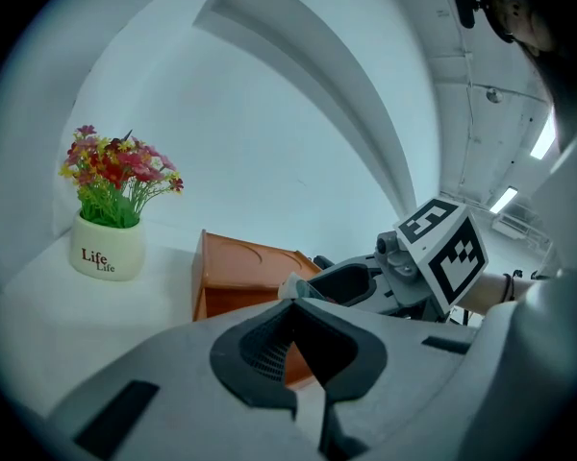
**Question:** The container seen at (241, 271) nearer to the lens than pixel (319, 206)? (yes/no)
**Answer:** yes

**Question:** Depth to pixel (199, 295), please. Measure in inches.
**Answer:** Its depth is about 6 in.

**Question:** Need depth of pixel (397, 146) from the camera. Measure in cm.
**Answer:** 61 cm, roughly.

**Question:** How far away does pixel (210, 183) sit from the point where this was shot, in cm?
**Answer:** Its depth is about 37 cm.

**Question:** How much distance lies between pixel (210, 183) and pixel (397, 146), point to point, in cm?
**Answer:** Around 91 cm.

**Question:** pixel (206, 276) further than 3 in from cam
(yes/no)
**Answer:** yes

